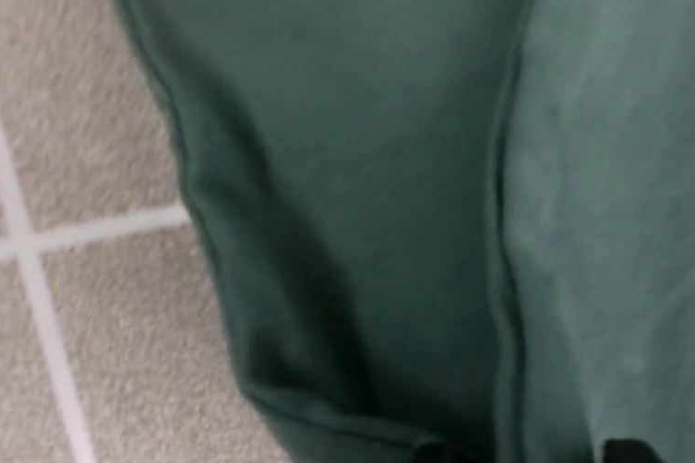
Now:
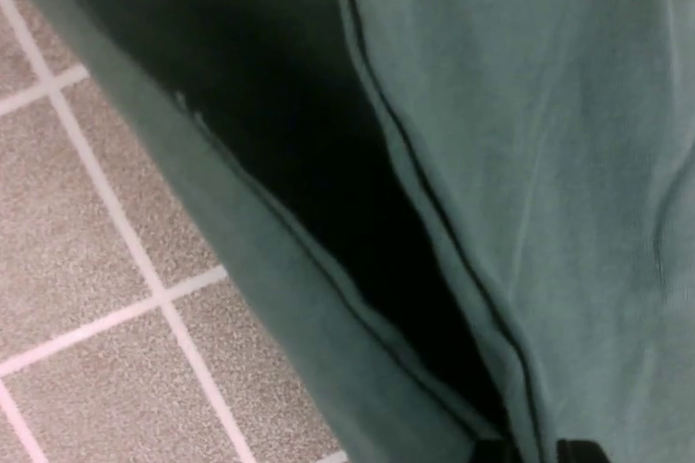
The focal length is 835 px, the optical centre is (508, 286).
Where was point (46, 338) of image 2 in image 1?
[121, 211]
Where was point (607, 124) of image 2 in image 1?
out of view
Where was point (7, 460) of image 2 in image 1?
[17, 375]
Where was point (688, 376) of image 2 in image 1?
out of view
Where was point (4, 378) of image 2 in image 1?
[43, 255]
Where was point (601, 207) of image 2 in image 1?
out of view
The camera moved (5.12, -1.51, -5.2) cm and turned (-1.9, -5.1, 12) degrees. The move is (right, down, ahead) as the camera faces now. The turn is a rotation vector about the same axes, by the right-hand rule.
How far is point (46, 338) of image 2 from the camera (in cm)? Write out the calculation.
In image 1: (121, 211)
Lens distortion: small
With the camera's turn undone = (121, 211) rotated by (1.9, 5.1, -12) degrees = (197, 258)
Shift in x = 197 - 46 = 151 px
Pixels from centre = 197 - 508 = -311 px
Depth = (focal length * move right - pixels from centre * move ahead) / shift = (835 * 5.12 - (-311) * (-5.2)) / 151 = (4275.2 - 1617.2) / 151 = 2658 / 151 = 17.6 cm
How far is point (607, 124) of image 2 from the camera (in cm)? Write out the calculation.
In image 1: out of view, so can't triangulate
Estimated depth ≈ 17.4 cm
